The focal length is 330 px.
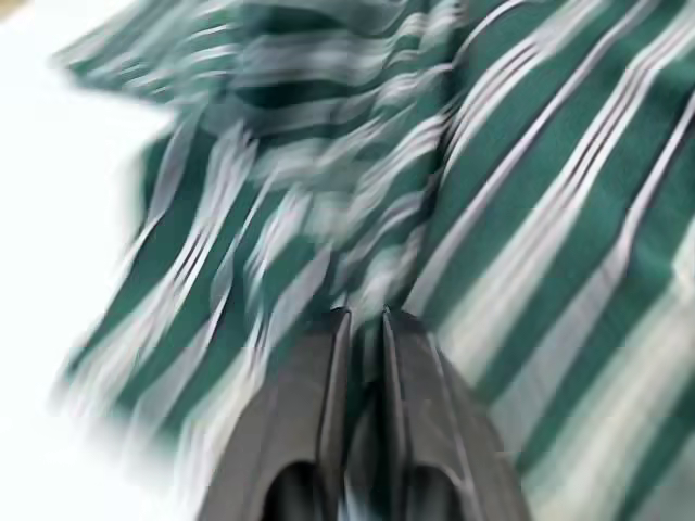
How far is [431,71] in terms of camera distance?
123mm

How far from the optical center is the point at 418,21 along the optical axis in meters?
0.133

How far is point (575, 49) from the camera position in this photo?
0.110 meters

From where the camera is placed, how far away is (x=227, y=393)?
9.6 cm

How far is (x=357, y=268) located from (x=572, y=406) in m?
0.065

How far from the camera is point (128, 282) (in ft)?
0.390

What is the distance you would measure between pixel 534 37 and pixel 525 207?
68mm

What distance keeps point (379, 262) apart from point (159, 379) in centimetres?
7.8

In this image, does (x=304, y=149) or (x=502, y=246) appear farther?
(x=304, y=149)

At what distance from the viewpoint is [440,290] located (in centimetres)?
9.4

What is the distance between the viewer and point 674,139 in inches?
3.69

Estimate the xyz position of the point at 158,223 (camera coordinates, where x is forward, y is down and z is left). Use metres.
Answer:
(0.126, -0.022, 0.074)

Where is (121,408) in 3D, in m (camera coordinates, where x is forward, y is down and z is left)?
(0.102, 0.040, 0.072)

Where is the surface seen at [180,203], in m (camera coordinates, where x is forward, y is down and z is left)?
(0.127, -0.030, 0.066)

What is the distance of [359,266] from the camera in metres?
0.102

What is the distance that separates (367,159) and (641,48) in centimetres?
9.7

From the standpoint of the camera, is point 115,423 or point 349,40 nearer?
point 115,423

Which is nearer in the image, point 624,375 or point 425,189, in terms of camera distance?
point 624,375

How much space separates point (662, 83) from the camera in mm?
100

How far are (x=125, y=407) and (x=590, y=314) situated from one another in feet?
0.444

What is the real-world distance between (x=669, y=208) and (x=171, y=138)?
17.5 centimetres
